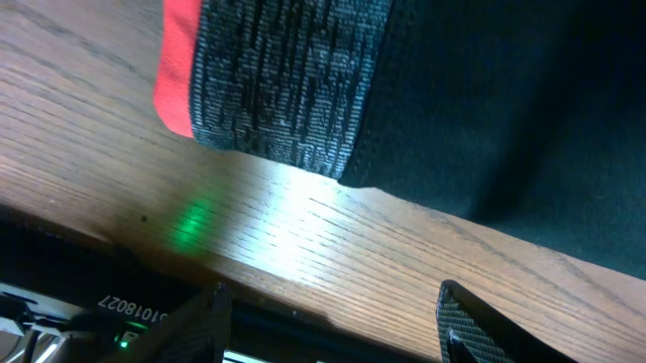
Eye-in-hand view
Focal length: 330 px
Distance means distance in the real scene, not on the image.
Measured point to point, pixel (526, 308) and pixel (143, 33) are 7.3 in apart.
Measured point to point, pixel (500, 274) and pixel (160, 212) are 5.8 in apart.
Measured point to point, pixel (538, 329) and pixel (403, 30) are 6.8 in apart.
